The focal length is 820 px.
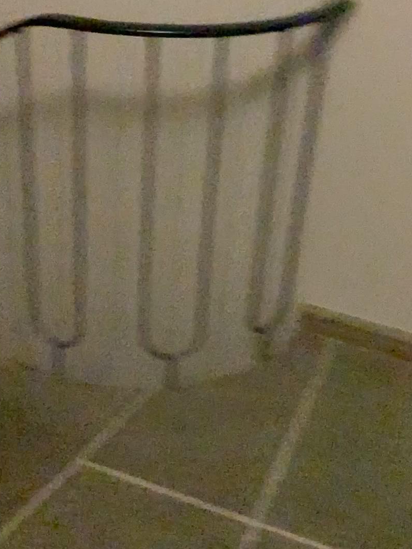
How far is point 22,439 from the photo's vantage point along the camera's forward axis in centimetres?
191

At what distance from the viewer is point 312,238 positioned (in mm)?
2173

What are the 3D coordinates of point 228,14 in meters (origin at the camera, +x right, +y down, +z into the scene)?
(0.05, -0.63, 1.94)

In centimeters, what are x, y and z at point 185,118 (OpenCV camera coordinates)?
(-5, -41, 214)

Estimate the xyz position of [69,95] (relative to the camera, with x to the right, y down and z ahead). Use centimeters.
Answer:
(-37, -49, 223)

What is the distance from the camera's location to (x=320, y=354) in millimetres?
2225

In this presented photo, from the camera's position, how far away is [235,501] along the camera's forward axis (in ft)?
5.83

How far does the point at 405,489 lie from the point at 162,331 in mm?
944

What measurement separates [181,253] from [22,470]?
786 millimetres

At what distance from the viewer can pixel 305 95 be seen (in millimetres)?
1984

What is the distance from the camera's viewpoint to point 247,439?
194cm

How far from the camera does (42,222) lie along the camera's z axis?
2.49m

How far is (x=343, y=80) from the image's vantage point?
193 cm

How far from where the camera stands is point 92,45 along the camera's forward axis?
6.97 ft

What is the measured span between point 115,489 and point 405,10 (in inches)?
48.0

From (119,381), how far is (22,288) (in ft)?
1.40
